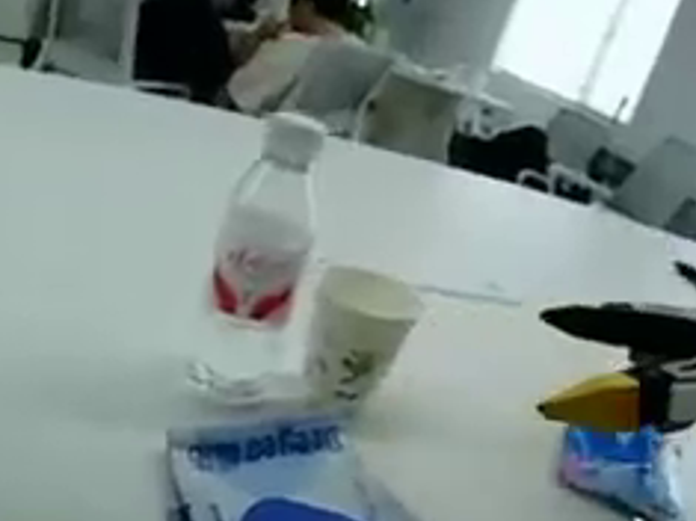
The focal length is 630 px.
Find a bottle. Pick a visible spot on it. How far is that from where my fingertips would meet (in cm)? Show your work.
Where the fingertips would meet: pixel (405, 516), depth ≈ 12.4 cm
Bottle: pixel (268, 238), depth ≈ 33.1 cm
Forward = object depth − fingertip depth = 33.1 − 12.4 = 20.7 cm
Right of the fingertips ≈ -7.8 cm
Down from the fingertips ≈ -7.0 cm
Distance = √(forward² + right² + down²) = √(20.7² + (-7.8)² + (-7.0)²) = 23.2 cm
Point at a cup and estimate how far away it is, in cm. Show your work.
Position in the image: (365, 312)
Opposite edges: (313, 328), (397, 349)
Apparent size = √((397 − 313)² + (349 − 328)²) = 87 px
Actual size ≈ 5.3 cm
Distance = focal length × actual size / apparent size = 630 × 5.3 / 87 = 38.4 cm
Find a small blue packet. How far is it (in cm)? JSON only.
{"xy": [623, 469], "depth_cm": 40.3}
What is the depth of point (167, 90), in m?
2.029
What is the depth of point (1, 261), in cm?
40.2
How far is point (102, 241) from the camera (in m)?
0.490
